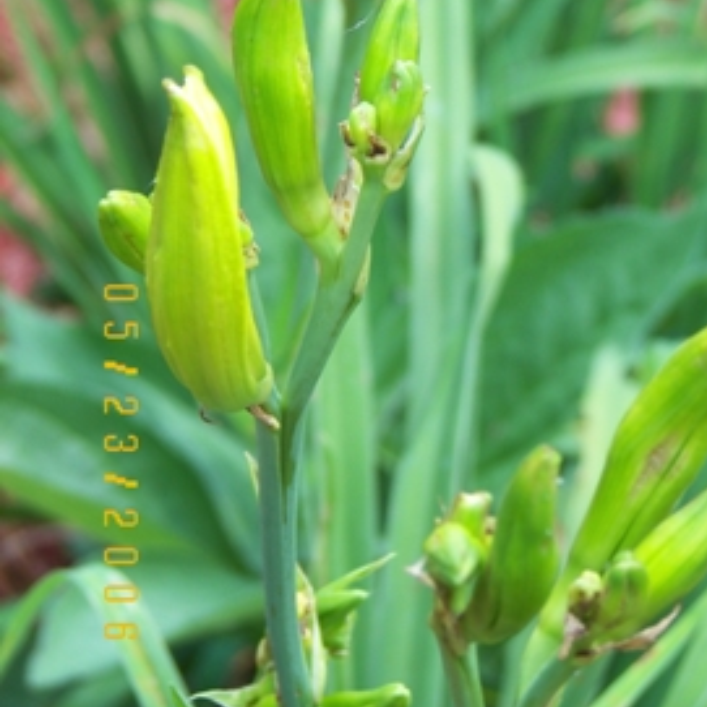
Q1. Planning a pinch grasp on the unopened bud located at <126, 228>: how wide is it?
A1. 9mm

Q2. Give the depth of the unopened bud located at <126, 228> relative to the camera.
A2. 391mm

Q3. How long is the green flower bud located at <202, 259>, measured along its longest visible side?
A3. 57mm

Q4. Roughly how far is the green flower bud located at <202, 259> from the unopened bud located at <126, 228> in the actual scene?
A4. 34mm

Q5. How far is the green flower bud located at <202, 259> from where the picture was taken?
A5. 362mm

